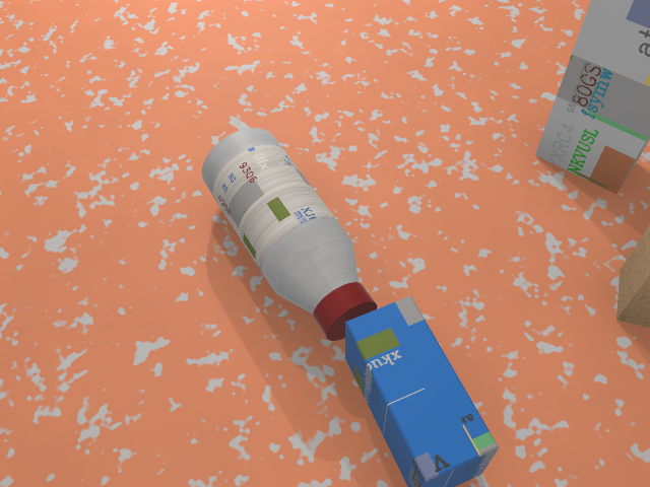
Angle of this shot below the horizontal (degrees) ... 57
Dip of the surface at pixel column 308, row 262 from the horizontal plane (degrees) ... 31
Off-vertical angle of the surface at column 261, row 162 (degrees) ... 84
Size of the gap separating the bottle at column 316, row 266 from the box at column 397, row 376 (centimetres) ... 0.6
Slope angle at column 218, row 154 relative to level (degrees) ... 34
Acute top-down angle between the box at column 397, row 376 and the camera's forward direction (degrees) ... 21
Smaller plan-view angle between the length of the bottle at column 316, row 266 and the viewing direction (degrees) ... 29
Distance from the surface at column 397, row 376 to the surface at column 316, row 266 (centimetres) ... 6.9
